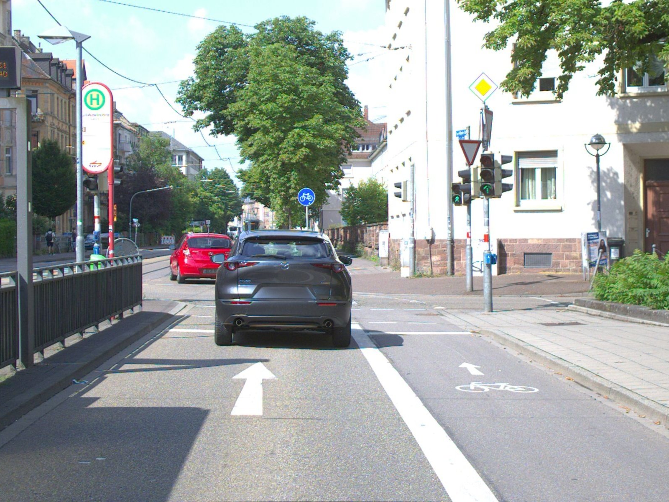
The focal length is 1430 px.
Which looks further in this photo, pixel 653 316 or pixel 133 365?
pixel 653 316

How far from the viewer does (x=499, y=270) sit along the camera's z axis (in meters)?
40.0

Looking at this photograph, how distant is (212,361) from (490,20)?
67.9 feet

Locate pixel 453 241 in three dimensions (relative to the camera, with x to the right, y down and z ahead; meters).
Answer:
(3.39, -0.26, 40.79)

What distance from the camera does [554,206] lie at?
40.0m

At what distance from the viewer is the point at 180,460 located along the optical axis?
9308 millimetres

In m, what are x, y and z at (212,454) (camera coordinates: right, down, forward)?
(-0.81, 1.34, 9.50)

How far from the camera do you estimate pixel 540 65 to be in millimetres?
33482

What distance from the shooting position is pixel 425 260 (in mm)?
41145

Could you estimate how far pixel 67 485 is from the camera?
27.8ft

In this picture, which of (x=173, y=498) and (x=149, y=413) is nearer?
(x=173, y=498)

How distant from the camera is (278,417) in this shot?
11.5 m

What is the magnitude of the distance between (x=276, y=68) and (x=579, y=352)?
2103 inches

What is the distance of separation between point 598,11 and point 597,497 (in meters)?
24.3

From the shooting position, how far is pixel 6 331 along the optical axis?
12969 mm

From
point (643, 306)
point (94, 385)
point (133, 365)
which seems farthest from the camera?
point (643, 306)

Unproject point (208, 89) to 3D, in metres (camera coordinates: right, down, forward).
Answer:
(-6.90, -8.81, 78.51)

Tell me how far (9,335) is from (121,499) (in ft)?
17.7

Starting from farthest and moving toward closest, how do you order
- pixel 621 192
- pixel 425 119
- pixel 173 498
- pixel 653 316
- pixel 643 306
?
pixel 425 119
pixel 621 192
pixel 643 306
pixel 653 316
pixel 173 498

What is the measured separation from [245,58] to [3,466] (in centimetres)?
7025

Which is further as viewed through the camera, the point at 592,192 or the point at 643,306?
the point at 592,192

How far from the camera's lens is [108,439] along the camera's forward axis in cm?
1033

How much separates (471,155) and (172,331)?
20687 millimetres
